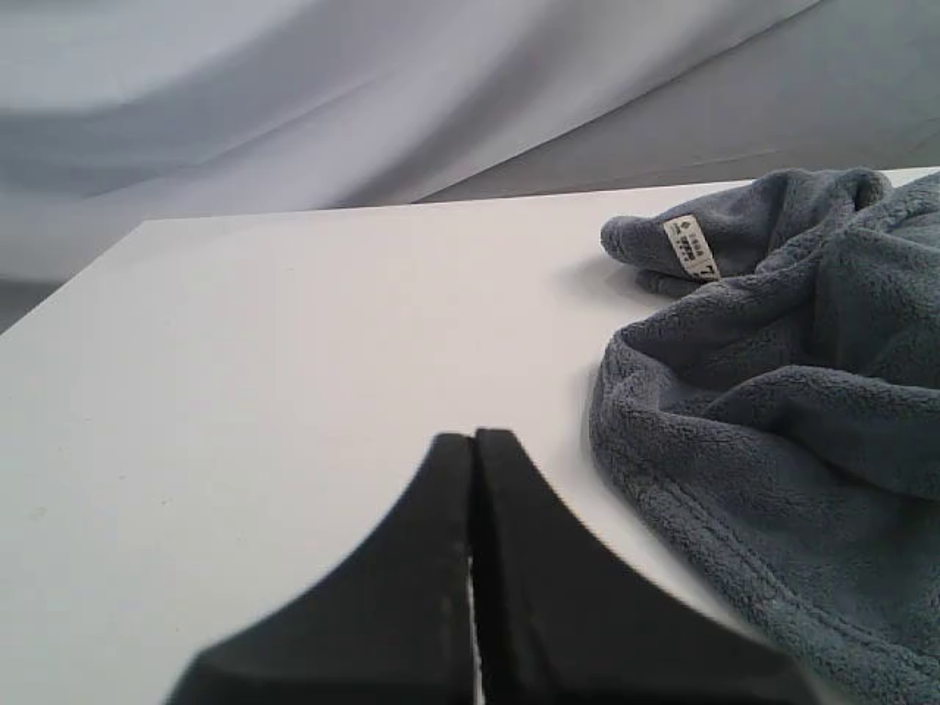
**Is the little white tag located at (x=691, y=247) lost if only the right half of the frame is kept?
A: yes
B: no**
B

**In standard image coordinates, is the x value of the towel located at (x=793, y=442) less than half the image width?
A: no
B: yes**
A

